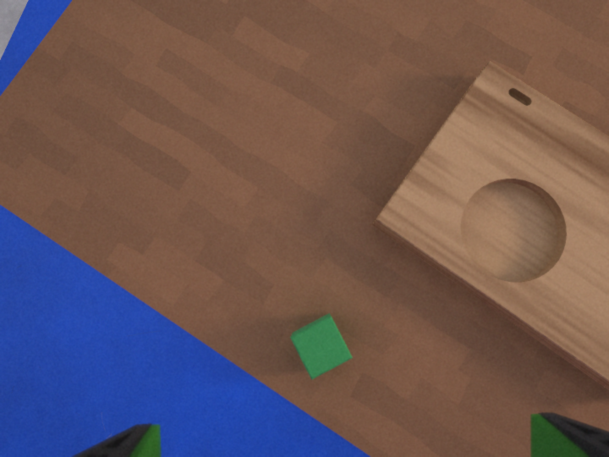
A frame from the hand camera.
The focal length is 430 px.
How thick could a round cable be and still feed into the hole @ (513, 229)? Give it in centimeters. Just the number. 5
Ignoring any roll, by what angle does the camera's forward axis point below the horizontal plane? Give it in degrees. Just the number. 83
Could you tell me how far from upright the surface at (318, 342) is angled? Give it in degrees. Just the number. 90
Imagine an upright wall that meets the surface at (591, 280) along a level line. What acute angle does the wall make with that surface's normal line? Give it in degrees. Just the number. 0
